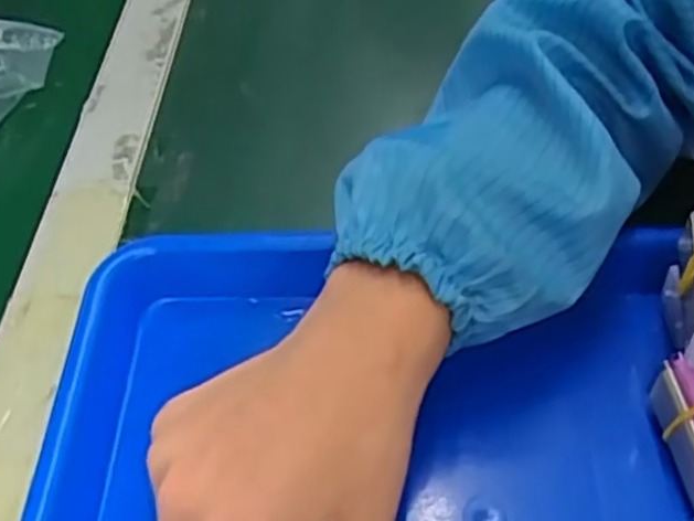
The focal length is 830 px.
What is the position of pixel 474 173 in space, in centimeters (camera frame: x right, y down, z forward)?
(4.9, -3.3, 31.5)

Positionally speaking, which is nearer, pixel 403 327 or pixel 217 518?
pixel 217 518

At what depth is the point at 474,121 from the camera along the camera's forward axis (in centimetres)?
36.7

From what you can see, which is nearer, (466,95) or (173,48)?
(466,95)

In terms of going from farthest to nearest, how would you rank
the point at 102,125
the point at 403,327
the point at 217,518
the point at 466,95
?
the point at 102,125 > the point at 466,95 > the point at 403,327 > the point at 217,518

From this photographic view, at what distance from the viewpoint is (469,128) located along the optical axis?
362mm

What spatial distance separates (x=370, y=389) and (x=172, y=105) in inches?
10.64

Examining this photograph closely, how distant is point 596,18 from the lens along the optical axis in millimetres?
352

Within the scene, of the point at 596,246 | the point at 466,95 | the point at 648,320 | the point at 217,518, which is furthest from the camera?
the point at 466,95

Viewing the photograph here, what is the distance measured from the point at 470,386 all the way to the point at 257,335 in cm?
10.2

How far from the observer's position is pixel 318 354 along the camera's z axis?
286mm

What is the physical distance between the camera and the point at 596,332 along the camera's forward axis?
1.207 feet

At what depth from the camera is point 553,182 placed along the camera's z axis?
32.7cm

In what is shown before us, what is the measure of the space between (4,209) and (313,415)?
0.300 m

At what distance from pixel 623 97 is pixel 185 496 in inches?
9.60

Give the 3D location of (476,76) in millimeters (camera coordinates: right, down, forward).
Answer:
(62, -88, 395)

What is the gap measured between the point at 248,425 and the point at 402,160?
0.122 m

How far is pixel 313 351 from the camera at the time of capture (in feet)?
0.944

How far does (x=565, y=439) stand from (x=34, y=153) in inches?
13.63

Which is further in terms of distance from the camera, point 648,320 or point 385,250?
point 648,320

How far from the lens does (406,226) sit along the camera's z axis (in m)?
0.307

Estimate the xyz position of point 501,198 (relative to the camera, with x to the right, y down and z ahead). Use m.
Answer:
(0.059, -0.024, 0.316)

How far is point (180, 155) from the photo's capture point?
17.79 inches
